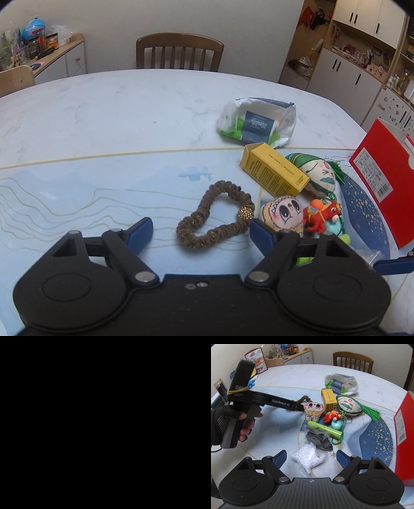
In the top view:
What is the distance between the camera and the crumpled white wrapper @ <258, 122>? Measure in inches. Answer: 9.3 inches
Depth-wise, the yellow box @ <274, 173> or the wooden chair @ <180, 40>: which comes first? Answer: The yellow box
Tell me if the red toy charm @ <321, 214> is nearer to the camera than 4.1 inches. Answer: No
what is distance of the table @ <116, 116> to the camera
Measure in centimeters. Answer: 26.2 centimeters
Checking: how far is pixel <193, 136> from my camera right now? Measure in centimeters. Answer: 25.5 centimeters
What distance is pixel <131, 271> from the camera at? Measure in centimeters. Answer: 6.0 centimeters
